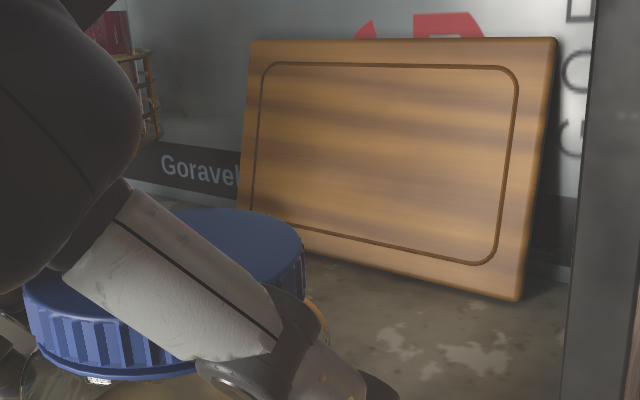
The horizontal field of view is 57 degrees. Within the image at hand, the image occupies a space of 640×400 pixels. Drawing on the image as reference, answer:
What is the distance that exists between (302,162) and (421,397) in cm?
28.6

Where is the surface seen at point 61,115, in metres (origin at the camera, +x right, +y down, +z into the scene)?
(-0.042, -0.014, 0.096)

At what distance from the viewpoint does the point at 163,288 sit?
114mm

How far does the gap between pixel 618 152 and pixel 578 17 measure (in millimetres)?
292

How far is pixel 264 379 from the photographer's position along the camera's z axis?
0.120m

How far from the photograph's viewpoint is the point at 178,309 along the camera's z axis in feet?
0.377

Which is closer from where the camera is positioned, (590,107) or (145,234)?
(145,234)

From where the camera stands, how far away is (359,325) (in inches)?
18.28

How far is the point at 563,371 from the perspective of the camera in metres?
0.238

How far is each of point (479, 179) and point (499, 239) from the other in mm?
52

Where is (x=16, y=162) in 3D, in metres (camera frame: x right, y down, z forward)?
(-0.047, -0.006, 0.091)

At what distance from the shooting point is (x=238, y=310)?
0.120 meters

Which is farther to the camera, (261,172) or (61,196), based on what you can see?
(261,172)

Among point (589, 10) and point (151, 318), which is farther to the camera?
point (589, 10)

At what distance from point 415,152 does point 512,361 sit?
0.198 meters

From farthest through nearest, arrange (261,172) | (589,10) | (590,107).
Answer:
(261,172)
(589,10)
(590,107)

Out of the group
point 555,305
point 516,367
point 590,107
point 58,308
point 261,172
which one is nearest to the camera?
point 58,308

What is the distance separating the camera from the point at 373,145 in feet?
1.795

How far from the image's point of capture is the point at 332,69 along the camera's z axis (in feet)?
1.871

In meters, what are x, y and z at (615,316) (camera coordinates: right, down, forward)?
(0.110, 0.043, 0.219)

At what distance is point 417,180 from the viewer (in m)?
0.522

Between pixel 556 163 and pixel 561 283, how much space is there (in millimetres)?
108

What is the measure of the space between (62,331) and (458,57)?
16.49 inches
